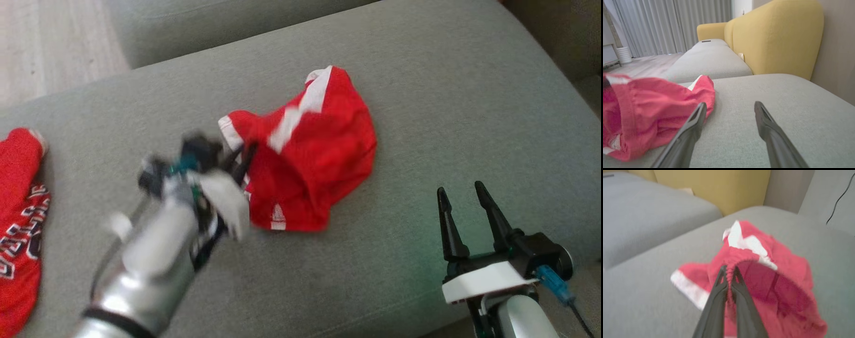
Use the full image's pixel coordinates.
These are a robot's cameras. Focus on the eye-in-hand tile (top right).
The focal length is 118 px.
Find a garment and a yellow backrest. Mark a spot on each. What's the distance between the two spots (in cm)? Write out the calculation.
Garment: pixel (646, 113), depth ~ 19.0 cm
Yellow backrest: pixel (776, 36), depth ~ 55.1 cm
Difference in the image plane ~ 47.5 cm
Depth difference = 55.1 - 19.0 = 36.1 cm
Distance = sqrt(difference in the image plane**2 + depth difference**2) = sqrt(47.5**2 + 36.1**2) = 59.7 cm
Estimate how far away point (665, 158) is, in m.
0.060
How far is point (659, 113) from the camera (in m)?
0.199
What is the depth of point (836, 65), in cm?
54.2
